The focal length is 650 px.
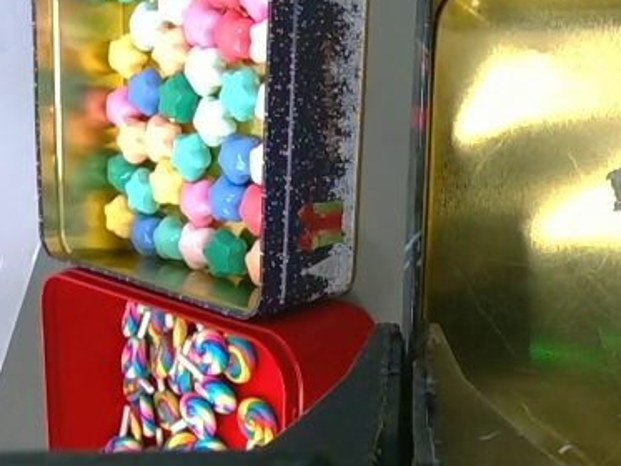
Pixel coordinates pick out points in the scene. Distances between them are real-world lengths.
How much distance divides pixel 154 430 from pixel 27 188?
18.2cm

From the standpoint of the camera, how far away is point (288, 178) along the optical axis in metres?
0.254

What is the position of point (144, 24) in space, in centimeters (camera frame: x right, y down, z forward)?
(-8.4, -10.7, 35.0)

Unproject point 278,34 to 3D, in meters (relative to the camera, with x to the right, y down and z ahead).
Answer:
(-0.011, -0.072, 0.241)

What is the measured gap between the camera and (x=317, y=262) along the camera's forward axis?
10.77 inches

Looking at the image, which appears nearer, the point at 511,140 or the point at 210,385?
the point at 511,140

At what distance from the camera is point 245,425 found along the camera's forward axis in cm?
34.1

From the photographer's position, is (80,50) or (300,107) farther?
(80,50)

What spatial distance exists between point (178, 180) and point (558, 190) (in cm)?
21.5

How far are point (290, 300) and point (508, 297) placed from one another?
10.4cm

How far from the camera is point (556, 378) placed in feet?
0.598

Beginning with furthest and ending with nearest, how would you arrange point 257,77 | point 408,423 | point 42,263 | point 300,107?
1. point 42,263
2. point 257,77
3. point 300,107
4. point 408,423

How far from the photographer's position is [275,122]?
9.66 inches

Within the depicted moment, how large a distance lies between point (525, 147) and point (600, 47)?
0.115 ft

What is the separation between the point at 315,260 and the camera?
0.272 meters

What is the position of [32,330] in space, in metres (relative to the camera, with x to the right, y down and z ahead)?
(-0.203, 0.073, 0.510)

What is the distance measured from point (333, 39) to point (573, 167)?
0.392 feet

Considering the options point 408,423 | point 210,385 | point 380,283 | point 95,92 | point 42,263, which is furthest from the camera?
point 42,263

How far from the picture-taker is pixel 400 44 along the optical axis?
266 mm

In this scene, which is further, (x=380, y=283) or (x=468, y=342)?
(x=380, y=283)

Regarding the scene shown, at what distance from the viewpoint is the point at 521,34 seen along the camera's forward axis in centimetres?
18.0

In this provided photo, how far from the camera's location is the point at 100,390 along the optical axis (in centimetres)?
39.9

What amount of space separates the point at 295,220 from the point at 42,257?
0.293m
